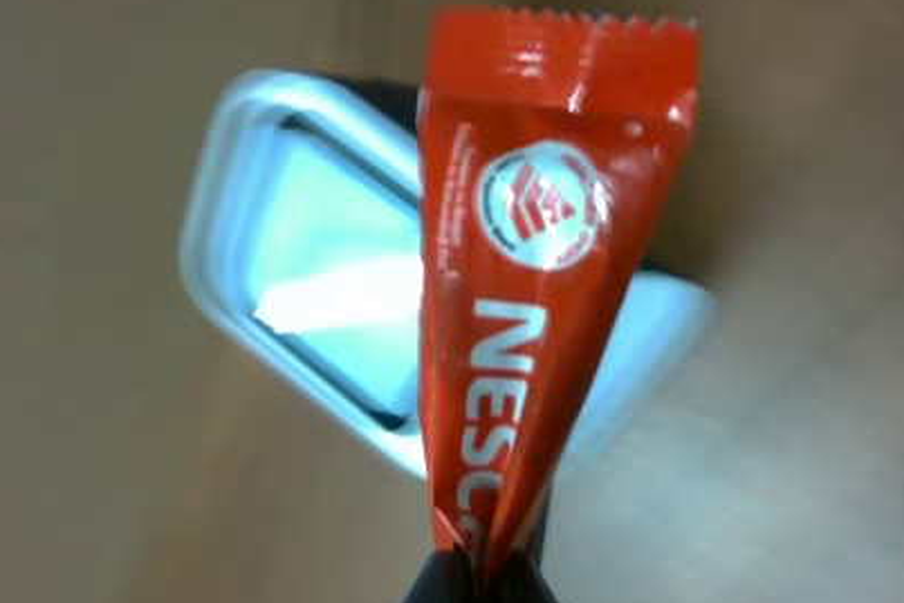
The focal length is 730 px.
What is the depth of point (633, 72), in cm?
8.4
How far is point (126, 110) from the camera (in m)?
0.270
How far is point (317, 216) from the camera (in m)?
0.200
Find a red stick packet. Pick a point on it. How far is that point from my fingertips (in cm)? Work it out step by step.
Where the fingertips would meet: pixel (480, 582), depth ~ 9.5 cm
Red stick packet: pixel (557, 119), depth ~ 8.6 cm
Forward = object depth - fingertip depth = 8.6 - 9.5 = -0.9 cm
Right of the fingertips ~ 0.9 cm
Down from the fingertips ~ -5.8 cm
Total distance = sqrt(forward**2 + right**2 + down**2) = sqrt((-0.9)**2 + 0.9**2 + (-5.8)**2) = 5.9 cm
